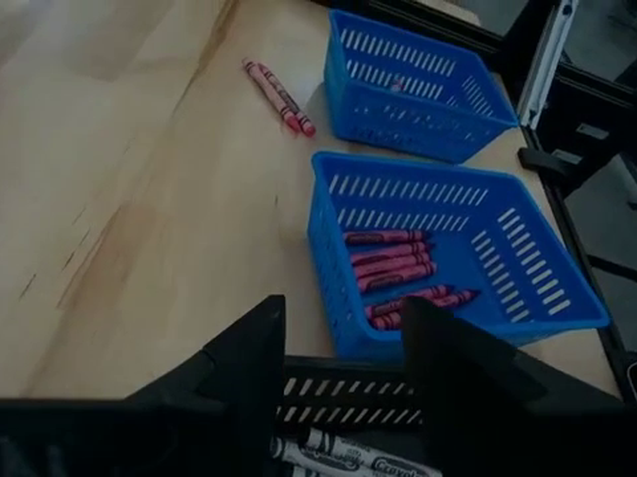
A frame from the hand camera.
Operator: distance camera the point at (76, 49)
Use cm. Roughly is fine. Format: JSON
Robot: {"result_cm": 32}
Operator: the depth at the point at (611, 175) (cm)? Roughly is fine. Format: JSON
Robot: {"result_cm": 251}
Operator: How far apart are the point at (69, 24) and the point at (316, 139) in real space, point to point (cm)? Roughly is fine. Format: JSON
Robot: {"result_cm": 21}
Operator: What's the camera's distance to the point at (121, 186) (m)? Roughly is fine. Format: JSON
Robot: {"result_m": 0.25}
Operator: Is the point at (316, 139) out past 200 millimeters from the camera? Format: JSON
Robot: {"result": true}
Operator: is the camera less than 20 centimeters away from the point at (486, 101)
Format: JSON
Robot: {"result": false}
